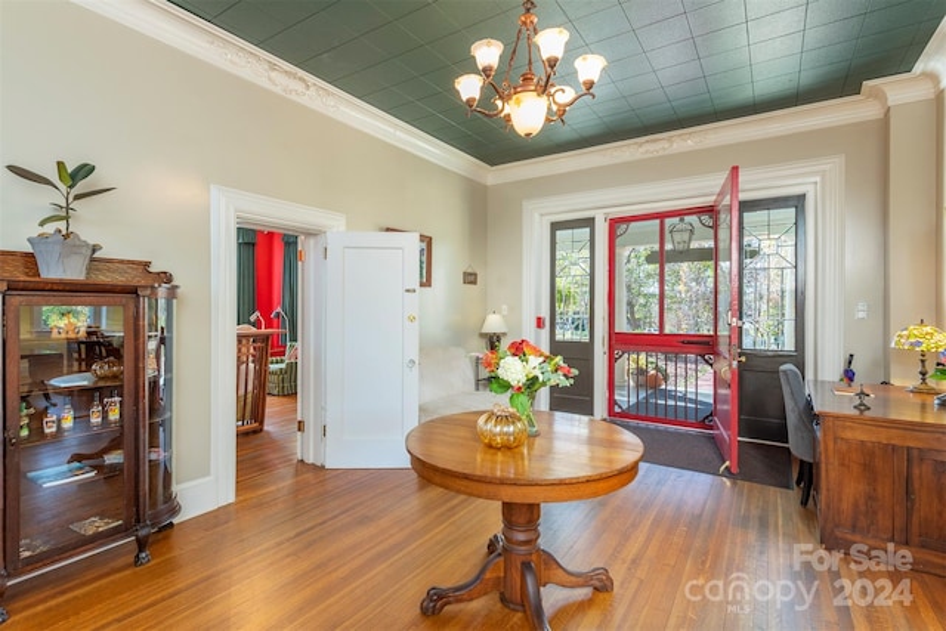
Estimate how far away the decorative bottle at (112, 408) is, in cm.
238.1
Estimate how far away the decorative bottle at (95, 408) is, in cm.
235.0
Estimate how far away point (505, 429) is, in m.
1.90
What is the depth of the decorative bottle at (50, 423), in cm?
220.4
